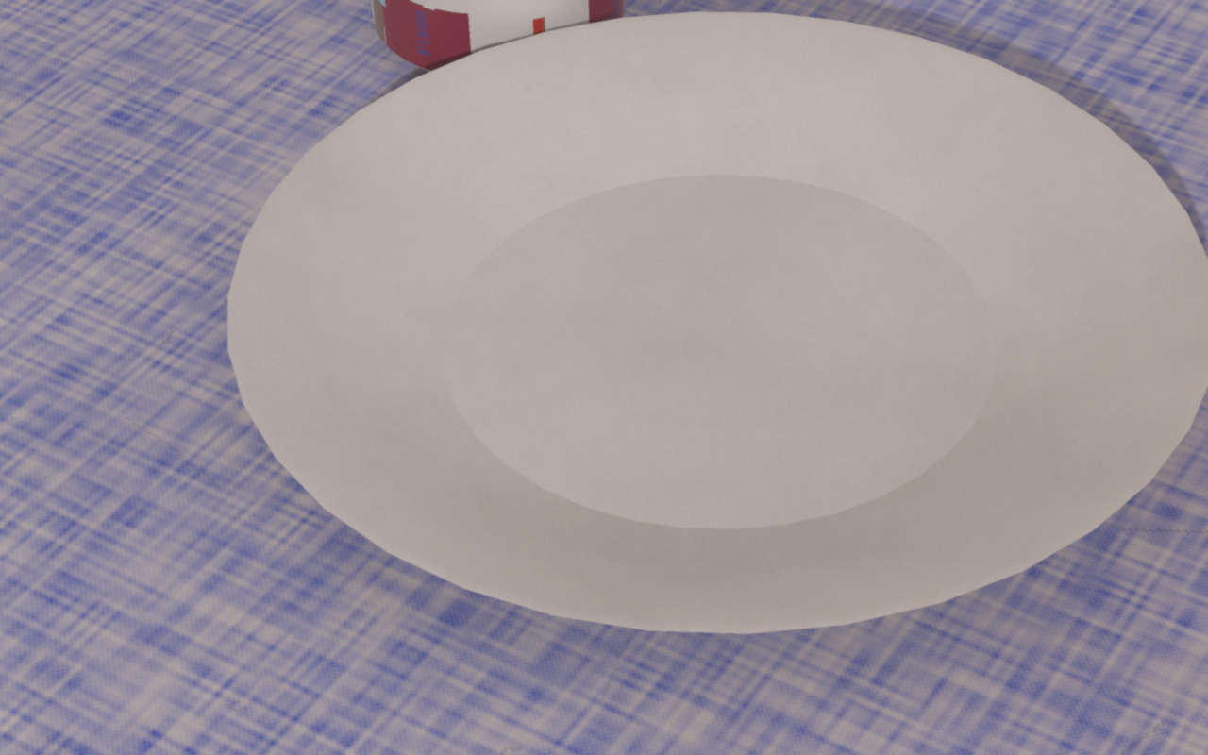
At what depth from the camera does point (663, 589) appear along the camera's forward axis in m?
0.545

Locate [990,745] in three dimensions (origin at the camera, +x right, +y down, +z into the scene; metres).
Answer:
(0.076, 0.072, 0.532)

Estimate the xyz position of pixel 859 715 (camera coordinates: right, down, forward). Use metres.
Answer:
(0.051, 0.067, 0.539)

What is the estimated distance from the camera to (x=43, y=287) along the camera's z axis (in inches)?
25.60

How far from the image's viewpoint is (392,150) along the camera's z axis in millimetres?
660

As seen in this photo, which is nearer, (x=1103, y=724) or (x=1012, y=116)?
(x=1103, y=724)

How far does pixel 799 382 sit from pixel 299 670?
0.134m

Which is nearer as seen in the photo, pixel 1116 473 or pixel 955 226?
pixel 1116 473

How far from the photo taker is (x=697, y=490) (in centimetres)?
58.4

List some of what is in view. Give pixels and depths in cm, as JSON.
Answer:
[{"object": "plate", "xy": [721, 322], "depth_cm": 62.7}]

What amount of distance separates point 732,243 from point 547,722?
155mm

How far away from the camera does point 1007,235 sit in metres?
0.642

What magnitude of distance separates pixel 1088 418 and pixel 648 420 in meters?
0.096

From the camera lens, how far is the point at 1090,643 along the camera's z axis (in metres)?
0.552

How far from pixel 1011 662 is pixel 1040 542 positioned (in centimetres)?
2.5

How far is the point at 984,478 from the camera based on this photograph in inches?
22.72

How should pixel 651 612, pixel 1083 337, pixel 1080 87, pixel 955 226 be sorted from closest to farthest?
pixel 651 612
pixel 1083 337
pixel 955 226
pixel 1080 87

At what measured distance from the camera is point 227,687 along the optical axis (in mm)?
549
